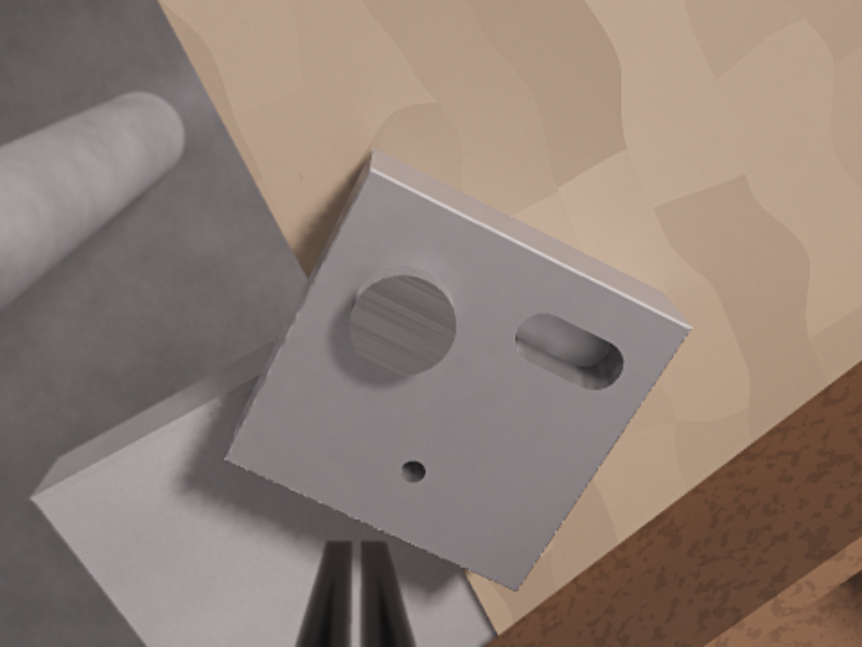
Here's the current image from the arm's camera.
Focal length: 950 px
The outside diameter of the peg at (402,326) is 0.9 inches.
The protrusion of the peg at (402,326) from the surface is 0.3 inches.
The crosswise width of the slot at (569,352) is 0.5 inches.
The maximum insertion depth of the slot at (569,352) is 0.5 inches.
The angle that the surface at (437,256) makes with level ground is 0°.
